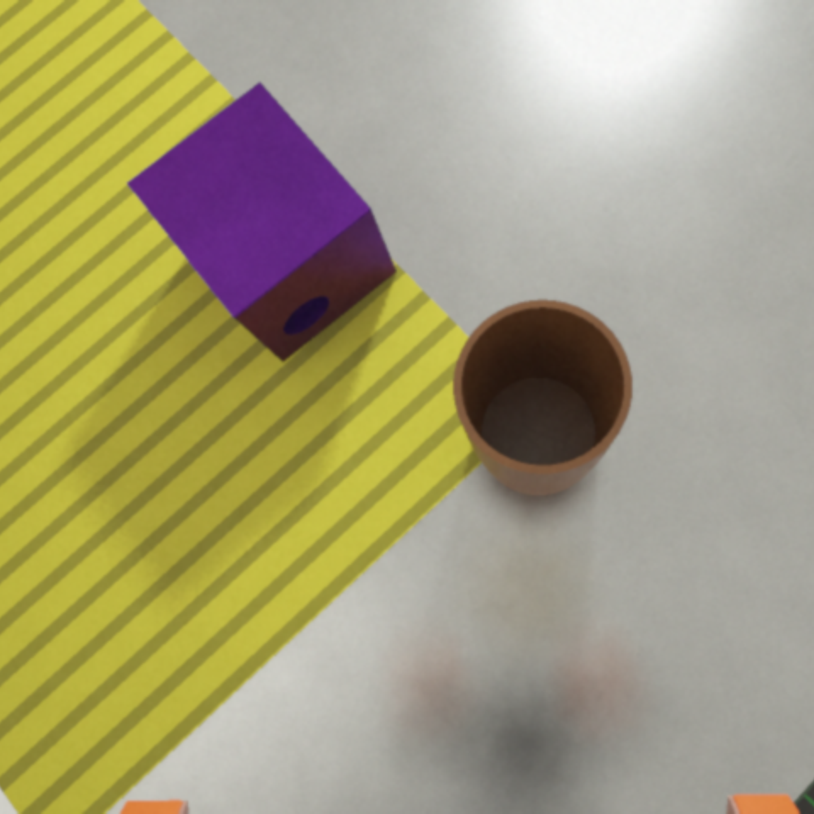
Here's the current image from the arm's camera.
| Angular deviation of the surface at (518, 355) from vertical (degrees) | 2 deg |
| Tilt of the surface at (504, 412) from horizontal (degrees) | 0 deg |
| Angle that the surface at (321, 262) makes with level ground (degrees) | 89 deg |
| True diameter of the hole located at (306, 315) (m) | 0.021m |
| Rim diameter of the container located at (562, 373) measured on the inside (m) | 0.048m |
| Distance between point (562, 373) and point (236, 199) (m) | 0.133m |
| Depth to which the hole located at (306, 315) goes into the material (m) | 0.006m |
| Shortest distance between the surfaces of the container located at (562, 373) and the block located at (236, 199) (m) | 0.063m |
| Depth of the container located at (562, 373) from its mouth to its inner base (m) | 0.078m |
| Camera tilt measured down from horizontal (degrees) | 75 deg |
